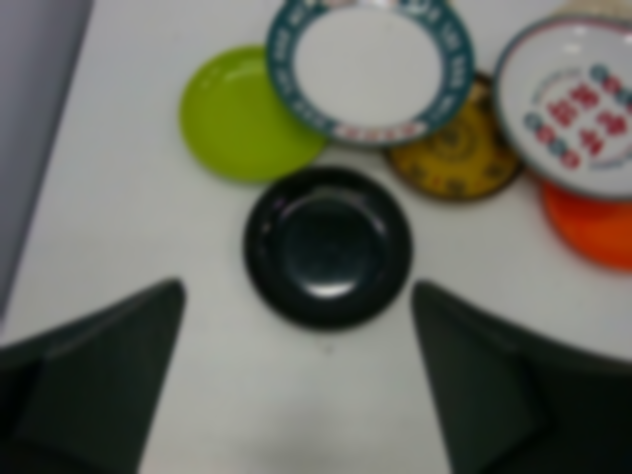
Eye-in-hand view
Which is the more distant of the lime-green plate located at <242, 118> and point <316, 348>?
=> lime-green plate located at <242, 118>
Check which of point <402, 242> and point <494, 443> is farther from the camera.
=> point <402, 242>
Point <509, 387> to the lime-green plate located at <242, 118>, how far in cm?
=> 36.3
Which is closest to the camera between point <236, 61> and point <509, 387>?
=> point <509, 387>
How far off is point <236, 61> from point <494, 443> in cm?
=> 40.6
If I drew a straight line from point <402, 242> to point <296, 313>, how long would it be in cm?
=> 11.3
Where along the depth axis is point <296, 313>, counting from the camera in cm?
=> 32.8
